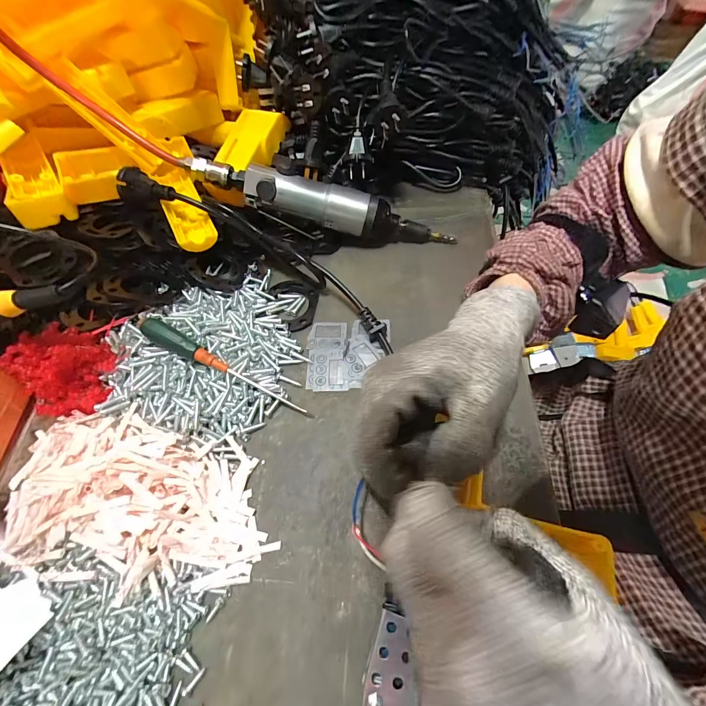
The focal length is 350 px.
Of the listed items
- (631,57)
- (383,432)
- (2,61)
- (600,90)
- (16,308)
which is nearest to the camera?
(383,432)

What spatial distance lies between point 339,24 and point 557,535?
0.453 m

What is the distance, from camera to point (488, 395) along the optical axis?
175mm

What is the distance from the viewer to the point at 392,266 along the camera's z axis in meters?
0.350

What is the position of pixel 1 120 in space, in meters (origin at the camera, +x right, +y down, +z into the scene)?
(-0.289, -0.191, 0.286)

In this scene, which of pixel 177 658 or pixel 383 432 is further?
pixel 177 658

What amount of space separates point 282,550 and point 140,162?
0.371 meters

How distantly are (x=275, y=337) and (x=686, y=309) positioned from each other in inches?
11.36

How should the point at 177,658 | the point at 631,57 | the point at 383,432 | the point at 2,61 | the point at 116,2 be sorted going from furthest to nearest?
1. the point at 631,57
2. the point at 116,2
3. the point at 2,61
4. the point at 177,658
5. the point at 383,432

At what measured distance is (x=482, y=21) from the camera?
0.380 metres

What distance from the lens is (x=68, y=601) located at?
19.7 centimetres

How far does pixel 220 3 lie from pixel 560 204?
15.83 inches

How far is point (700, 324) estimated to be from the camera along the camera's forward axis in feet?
0.676

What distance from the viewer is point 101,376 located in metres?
0.267

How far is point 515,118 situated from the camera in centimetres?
39.8

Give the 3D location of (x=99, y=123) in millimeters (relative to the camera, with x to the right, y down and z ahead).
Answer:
(-230, -208, 314)

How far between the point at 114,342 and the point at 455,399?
0.860 ft

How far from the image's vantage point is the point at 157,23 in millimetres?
342

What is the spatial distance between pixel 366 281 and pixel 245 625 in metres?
0.273

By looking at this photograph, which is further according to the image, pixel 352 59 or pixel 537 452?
pixel 352 59

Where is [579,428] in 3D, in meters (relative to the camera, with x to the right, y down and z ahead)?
(0.243, 0.081, 0.372)

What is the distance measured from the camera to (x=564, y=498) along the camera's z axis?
1.193 feet

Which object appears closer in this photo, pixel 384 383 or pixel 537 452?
pixel 384 383
